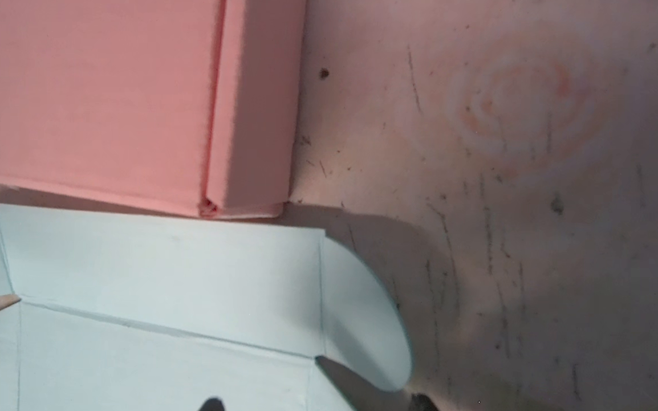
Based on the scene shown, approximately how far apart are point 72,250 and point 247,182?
0.104m

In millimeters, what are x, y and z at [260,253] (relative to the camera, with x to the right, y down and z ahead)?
(-23, 15, 128)

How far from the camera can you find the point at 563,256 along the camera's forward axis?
10.5 centimetres

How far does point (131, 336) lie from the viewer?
0.149 metres

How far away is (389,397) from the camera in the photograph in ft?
0.397

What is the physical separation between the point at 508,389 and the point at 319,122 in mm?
90

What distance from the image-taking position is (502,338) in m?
0.111

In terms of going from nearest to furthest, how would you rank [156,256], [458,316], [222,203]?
1. [222,203]
2. [458,316]
3. [156,256]

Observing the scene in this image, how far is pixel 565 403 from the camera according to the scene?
0.107m

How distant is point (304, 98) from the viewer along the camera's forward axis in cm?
12.4

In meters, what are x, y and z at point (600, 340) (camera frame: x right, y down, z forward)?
(0.070, 0.032, 0.104)

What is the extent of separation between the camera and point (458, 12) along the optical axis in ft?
0.359

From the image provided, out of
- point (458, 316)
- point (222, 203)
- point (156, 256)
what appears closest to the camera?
point (222, 203)

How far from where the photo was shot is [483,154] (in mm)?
110

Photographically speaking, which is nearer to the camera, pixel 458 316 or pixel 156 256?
pixel 458 316

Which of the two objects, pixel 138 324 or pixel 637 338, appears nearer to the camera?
pixel 637 338

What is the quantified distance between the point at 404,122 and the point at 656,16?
0.207 ft

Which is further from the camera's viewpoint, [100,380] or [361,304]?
[100,380]

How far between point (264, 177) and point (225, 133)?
21 mm

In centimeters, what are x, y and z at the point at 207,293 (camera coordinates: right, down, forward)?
(-4.3, 2.9, 13.6)

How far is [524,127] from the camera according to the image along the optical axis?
106 mm

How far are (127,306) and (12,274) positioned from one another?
0.208 feet
